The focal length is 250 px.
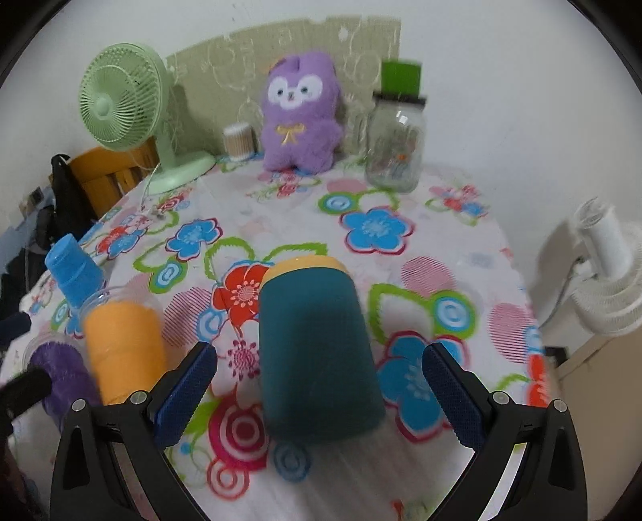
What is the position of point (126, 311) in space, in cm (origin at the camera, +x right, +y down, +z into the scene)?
(-13.0, 2.5, 12.7)

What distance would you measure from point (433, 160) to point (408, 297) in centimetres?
34.5

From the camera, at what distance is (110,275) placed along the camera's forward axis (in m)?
0.238

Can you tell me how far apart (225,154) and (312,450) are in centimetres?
56.9

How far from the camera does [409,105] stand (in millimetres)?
235

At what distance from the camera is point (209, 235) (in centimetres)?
27.3

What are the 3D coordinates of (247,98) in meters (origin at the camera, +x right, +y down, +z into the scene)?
(-0.143, -0.352, 0.386)

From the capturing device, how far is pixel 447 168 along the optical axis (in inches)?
15.78

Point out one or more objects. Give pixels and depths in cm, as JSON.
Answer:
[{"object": "flowered tablecloth", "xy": [378, 230], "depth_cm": 26.5}]

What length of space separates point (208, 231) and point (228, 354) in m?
0.172

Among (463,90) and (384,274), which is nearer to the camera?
(384,274)

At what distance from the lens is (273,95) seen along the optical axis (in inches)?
12.36

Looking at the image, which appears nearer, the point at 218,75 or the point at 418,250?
the point at 418,250

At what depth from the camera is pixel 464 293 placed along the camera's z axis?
0.658 feet

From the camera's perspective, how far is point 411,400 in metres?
0.142

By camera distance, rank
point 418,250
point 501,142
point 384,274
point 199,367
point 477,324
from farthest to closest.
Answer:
point 501,142 > point 418,250 > point 384,274 > point 477,324 > point 199,367

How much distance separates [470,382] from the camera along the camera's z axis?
0.241ft

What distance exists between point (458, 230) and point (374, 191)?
0.129m
